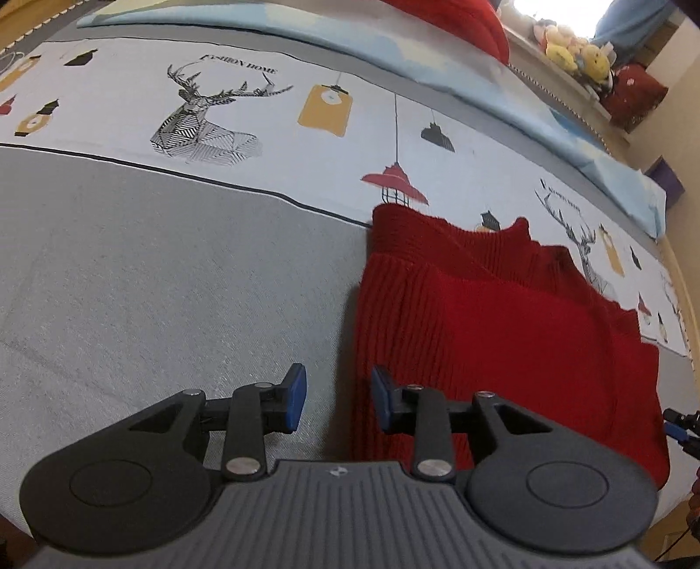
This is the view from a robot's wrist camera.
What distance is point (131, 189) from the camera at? About 24.5 centimeters
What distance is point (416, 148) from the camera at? About 40.3 centimeters
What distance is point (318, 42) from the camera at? About 48.0 centimeters
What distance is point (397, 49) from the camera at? About 54.8 centimeters
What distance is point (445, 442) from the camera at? About 7.0 centimeters
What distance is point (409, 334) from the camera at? About 20.1 centimeters
